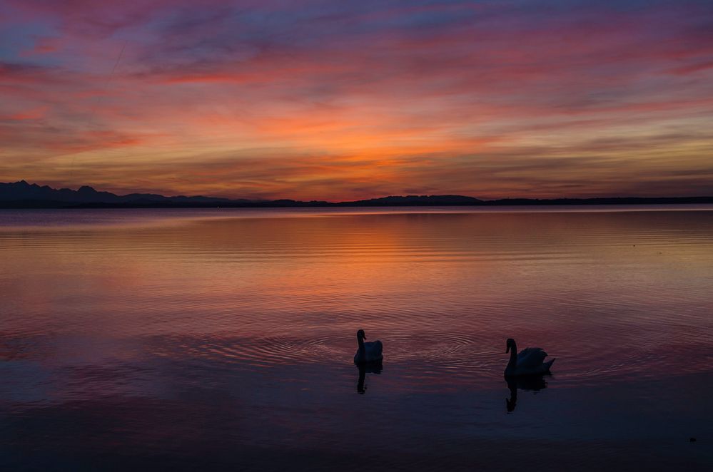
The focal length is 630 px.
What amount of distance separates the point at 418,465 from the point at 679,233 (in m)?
73.5

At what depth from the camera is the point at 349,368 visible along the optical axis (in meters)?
17.7

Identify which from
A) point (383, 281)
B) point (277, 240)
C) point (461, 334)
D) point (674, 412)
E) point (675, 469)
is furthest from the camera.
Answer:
point (277, 240)

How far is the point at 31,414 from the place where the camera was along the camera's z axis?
46.4 ft

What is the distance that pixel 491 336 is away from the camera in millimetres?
21172

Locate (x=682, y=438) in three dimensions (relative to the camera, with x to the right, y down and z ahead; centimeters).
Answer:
(662, 412, 1284)

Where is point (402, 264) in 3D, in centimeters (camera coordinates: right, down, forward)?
(314, 199, 4347)

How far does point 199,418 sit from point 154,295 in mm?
17730

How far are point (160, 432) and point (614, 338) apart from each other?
1475 cm

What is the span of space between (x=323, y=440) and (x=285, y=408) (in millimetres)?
1946

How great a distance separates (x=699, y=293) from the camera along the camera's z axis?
29.9 metres

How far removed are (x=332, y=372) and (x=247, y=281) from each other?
18.6 m

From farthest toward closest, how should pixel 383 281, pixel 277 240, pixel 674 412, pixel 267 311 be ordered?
pixel 277 240
pixel 383 281
pixel 267 311
pixel 674 412

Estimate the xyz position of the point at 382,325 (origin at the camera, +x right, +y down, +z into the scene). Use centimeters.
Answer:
(98, 331, 2336)

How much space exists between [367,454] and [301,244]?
51443mm

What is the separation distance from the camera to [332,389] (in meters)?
15.9

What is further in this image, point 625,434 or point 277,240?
point 277,240

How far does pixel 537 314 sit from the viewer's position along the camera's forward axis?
996 inches

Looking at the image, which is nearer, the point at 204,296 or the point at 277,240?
the point at 204,296

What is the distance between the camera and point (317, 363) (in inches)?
715

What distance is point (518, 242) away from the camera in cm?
6381

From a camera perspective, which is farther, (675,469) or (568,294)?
(568,294)

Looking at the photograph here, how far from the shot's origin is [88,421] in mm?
13805
